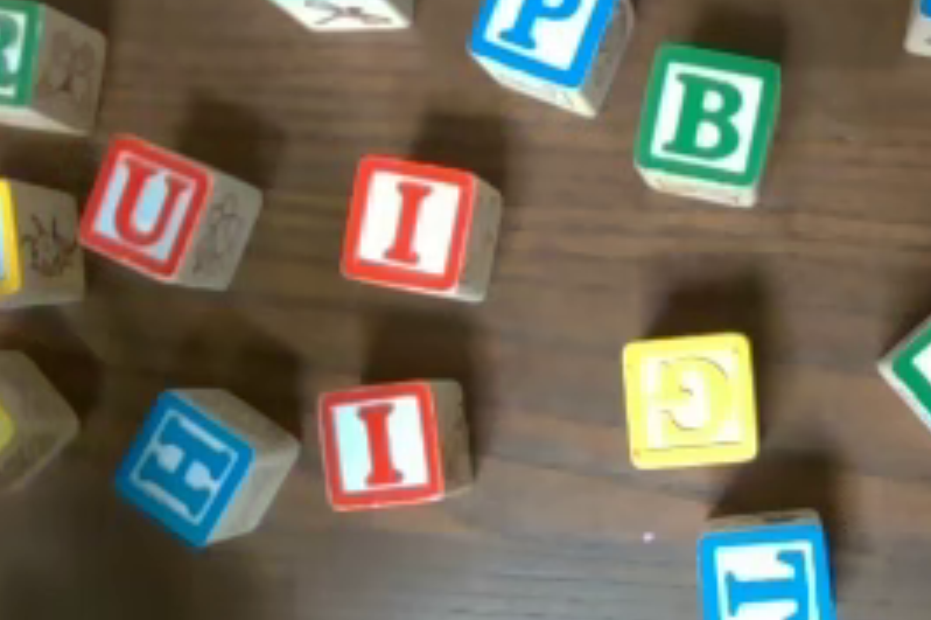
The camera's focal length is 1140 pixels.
Operator: The yellow-faced cube at pixel (694, 429) is how far from the camera (centimetres)?
Robot: 27.0 centimetres
Operator: How much jaw opening does the yellow-faced cube at pixel (694, 429) require (centimetres)?
Robot: 3.0 centimetres
